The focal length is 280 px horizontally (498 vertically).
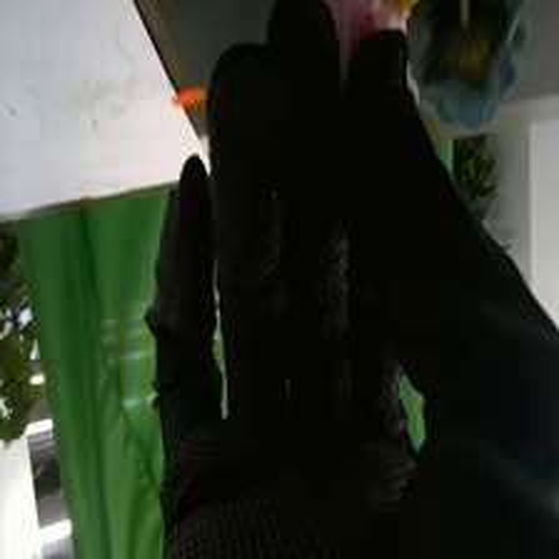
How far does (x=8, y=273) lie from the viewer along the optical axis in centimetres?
232.1

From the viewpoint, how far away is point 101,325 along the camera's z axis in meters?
1.200

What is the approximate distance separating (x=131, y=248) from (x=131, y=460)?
1.721 feet

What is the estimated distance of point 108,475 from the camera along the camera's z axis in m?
1.218

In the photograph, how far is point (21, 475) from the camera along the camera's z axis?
2.811m

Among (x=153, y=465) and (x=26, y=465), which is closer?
(x=153, y=465)

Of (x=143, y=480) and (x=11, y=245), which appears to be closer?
(x=143, y=480)

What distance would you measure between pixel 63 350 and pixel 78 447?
24.2cm

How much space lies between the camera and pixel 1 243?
2.297 metres

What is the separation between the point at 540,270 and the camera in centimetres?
229.2

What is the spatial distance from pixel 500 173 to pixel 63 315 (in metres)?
3.159

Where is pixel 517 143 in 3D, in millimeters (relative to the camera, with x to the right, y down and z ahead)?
(1954, -626, 2317)

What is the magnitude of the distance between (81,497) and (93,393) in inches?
10.63

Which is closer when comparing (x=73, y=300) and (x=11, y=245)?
(x=73, y=300)

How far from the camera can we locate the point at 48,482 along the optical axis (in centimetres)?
299.4

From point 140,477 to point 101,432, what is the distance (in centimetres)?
20.1

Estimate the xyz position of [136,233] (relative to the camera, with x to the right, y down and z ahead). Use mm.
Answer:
(-634, -108, 1217)

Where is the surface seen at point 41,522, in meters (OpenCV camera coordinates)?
(-2.515, 1.440, 2.921)

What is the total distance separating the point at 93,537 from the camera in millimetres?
1235

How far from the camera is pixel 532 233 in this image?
2.304 meters

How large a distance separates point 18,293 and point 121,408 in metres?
1.904
